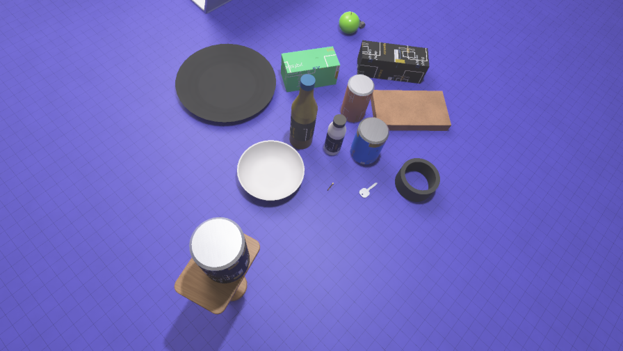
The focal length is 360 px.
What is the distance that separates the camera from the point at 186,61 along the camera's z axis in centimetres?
99.3

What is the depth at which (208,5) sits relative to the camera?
1.069 metres

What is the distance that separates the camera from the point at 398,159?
94.1cm

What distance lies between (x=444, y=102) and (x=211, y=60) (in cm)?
66.0

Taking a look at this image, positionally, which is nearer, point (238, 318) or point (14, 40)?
point (238, 318)

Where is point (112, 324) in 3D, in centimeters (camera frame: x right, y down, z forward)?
(-39.4, 29.6, 71.8)

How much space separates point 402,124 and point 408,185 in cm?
18.8

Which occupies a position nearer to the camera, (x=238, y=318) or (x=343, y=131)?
(x=238, y=318)

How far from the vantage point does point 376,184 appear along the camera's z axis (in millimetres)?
901

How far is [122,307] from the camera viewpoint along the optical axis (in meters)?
0.733

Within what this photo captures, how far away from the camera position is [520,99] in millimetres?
1068

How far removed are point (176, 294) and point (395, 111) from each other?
2.275 feet

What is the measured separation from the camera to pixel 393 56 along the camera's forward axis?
999 millimetres

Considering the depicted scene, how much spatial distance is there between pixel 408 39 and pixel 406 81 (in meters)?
0.174

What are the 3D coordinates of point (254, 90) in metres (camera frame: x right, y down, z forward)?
(-0.157, -0.233, 0.991)

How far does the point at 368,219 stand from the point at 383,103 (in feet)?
1.076

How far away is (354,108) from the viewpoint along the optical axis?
36.21 inches

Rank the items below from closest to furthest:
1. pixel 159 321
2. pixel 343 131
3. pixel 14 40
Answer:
pixel 159 321 → pixel 343 131 → pixel 14 40

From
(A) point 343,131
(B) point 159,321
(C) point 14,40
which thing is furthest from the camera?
(C) point 14,40

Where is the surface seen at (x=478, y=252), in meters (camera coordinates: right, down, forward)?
(0.393, 0.181, 0.851)

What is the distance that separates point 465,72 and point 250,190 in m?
0.744

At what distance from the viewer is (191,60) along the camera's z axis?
3.277 feet
